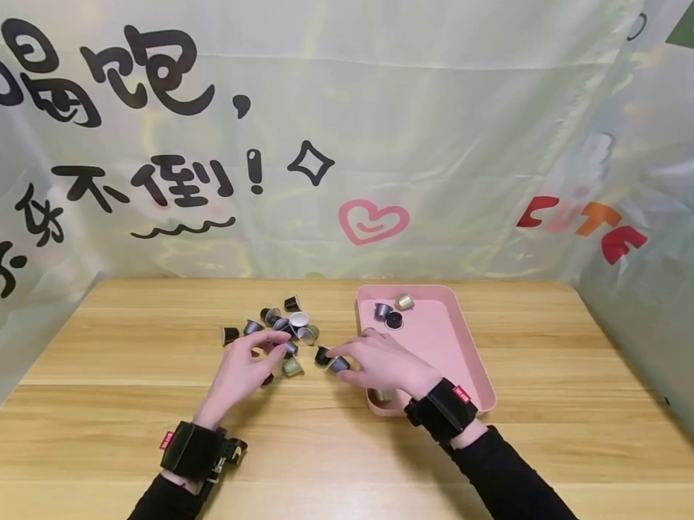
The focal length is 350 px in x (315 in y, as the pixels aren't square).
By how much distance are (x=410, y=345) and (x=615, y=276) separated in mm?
385

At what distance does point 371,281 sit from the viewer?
2.510 ft

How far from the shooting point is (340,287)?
0.737 meters

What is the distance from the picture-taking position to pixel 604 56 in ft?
1.446

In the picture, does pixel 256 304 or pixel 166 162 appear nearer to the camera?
pixel 166 162

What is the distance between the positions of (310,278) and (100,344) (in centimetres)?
39.9

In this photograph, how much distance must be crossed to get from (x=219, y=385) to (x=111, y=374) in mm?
260

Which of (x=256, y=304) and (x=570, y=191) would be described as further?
(x=256, y=304)

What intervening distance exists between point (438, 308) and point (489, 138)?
0.351m

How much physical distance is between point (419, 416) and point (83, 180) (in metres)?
0.624

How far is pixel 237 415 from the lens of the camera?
504 mm

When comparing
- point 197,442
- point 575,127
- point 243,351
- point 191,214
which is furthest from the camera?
point 191,214

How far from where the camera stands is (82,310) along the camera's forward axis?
648 millimetres

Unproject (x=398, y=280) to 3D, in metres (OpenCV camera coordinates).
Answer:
(0.112, 0.051, 0.769)

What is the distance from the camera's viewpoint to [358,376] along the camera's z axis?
449 millimetres

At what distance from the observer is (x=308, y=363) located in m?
0.577

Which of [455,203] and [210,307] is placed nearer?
[455,203]

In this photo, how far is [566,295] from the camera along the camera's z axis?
73.8cm

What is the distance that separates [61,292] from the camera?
0.608 m

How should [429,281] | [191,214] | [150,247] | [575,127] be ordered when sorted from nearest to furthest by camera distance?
[575,127] < [191,214] < [150,247] < [429,281]

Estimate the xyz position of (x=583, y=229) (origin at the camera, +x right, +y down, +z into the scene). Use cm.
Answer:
(43.8, -6.1, 66.5)

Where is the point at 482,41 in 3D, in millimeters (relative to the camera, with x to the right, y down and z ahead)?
(155, -278, 409)

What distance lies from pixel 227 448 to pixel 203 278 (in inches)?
17.61
